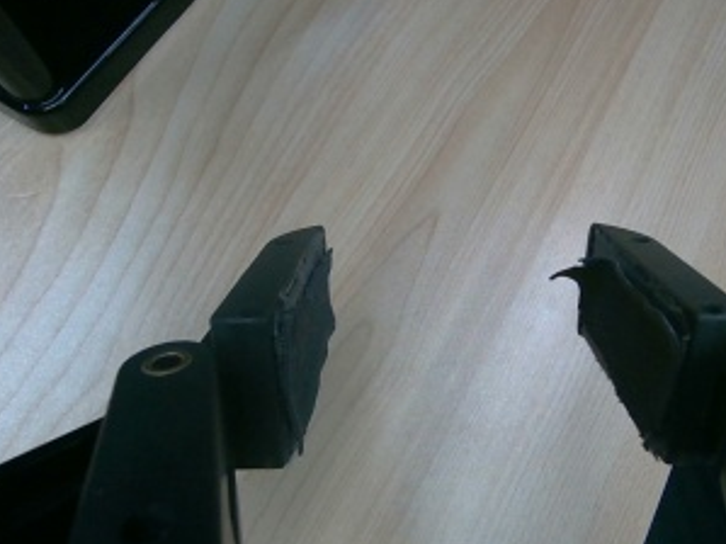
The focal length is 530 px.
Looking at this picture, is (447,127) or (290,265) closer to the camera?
(290,265)

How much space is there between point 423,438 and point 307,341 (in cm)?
10.7

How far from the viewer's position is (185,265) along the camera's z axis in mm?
191

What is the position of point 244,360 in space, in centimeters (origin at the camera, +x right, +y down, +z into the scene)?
(-1.7, 1.3, 7.9)

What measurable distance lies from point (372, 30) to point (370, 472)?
17.2 cm

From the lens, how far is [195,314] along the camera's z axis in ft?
0.616

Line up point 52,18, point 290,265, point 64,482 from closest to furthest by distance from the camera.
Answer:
1. point 64,482
2. point 290,265
3. point 52,18

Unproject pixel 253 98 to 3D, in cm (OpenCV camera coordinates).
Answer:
(-4.1, -6.7, 20.8)

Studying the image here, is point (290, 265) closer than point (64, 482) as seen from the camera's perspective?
No

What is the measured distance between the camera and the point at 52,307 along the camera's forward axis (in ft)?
0.610

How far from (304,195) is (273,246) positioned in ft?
0.321

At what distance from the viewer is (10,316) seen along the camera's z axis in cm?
18.5

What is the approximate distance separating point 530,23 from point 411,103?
7.0 cm

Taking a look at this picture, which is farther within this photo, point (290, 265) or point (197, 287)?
point (197, 287)

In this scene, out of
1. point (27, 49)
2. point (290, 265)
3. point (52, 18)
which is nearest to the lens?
point (290, 265)

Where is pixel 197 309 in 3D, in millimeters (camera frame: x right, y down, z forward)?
(-56, 13, 188)

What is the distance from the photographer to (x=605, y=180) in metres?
0.212

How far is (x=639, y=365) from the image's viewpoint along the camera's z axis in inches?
3.18

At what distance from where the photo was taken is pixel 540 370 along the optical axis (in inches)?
7.55

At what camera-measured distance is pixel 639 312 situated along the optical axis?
8.1 cm

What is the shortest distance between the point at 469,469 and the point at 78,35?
0.674ft

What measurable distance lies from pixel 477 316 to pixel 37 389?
5.85 inches

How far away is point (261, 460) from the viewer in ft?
0.274
